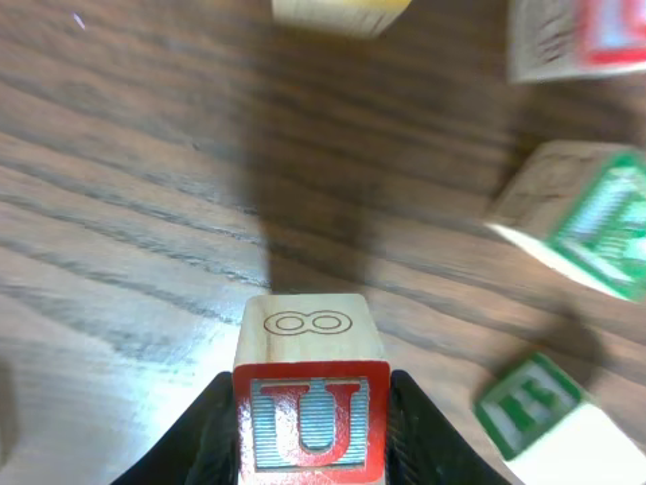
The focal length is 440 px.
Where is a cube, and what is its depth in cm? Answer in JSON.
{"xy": [591, 210], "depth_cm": 10.1}
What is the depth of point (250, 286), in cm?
13.5
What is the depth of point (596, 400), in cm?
15.1
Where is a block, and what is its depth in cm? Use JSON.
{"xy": [310, 363], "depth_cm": 7.7}
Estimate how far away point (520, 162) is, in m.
0.13
